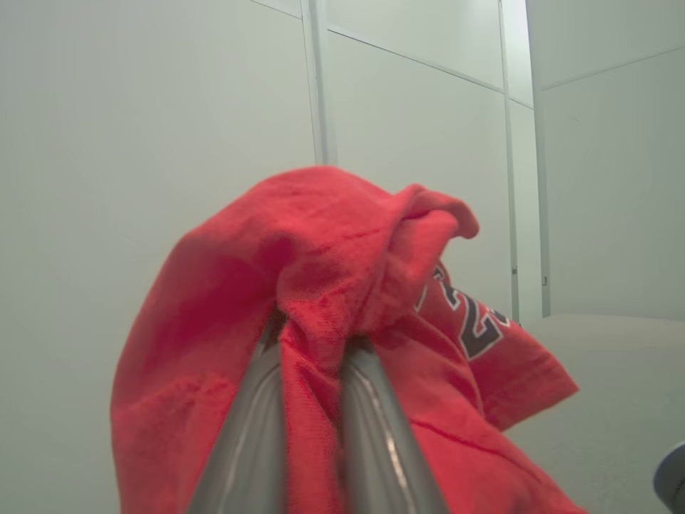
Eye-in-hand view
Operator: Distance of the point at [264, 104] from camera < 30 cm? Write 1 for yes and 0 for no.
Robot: 0
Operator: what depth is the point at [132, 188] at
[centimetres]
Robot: 57.7 cm
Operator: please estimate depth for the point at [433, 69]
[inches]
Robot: 45.6 in
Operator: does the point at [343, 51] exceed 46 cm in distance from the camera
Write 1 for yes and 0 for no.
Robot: 1
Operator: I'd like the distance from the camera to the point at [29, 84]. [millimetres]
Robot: 475 mm
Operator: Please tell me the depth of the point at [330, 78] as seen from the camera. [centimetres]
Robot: 87.9 cm
